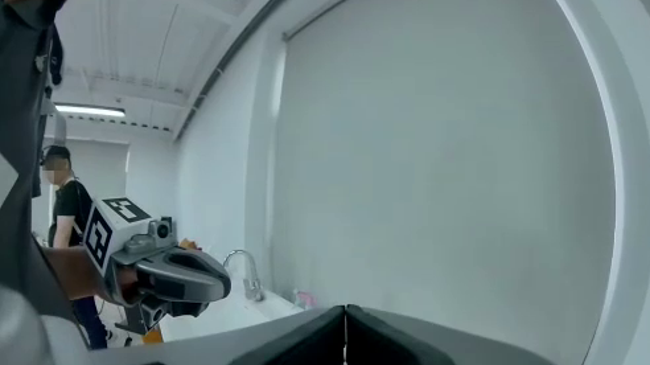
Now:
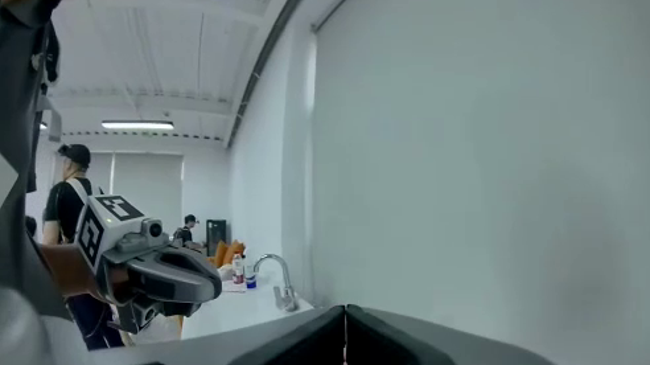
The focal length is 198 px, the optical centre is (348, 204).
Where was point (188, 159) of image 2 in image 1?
[134, 149]
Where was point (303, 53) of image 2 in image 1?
[273, 59]
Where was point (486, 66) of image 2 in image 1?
[429, 107]
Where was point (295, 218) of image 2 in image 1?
[257, 216]
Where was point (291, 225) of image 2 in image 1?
[253, 222]
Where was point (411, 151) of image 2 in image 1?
[365, 165]
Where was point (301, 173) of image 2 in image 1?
[264, 174]
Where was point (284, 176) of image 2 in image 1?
[248, 176]
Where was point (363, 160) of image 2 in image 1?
[325, 168]
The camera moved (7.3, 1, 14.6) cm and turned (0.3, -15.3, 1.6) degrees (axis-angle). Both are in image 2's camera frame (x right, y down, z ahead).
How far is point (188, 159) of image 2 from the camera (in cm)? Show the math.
In image 1: (134, 149)
Lens distortion: too large to triangulate
Estimated depth ≈ 343.1 cm
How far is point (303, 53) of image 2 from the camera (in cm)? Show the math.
In image 1: (273, 59)
Lens distortion: too large to triangulate
Estimated depth ≈ 112.6 cm
